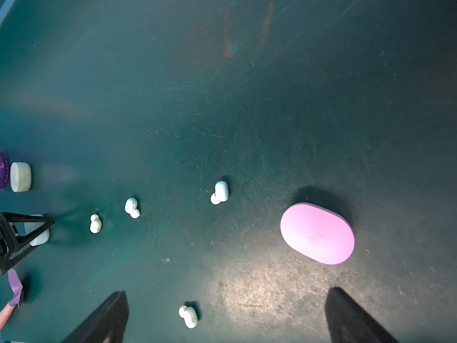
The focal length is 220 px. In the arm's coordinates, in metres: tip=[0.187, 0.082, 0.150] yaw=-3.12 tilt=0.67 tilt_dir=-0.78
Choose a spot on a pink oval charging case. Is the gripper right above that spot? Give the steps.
Pink oval charging case: at (316, 233)
Where the gripper would land: (287, 240)
Gap right in the picture ~ 0.023 m
Gap up in the picture ~ 0.010 m
Picture right, in the arm's axes = (cos(yaw), sin(yaw)) = (cos(-3.12), sin(-3.12)) = (-1.000, -0.022)
Picture up, in the arm's axes = (-sin(yaw), cos(yaw)) = (0.022, -1.000)
Move = gap right * picture right + gap up * picture up = 0.023 * (-1.000, -0.022) + 0.010 * (0.022, -1.000) = (-0.023, -0.011) m
Target = tip + move = (0.187, 0.082) + (-0.023, -0.011) = (0.164, 0.071) m
Length of the move = sqrt((-0.023)**2 + (-0.011)**2) = 0.025 m
Lined up (within 0.02 m)? 0.025 >= 0.02, so no
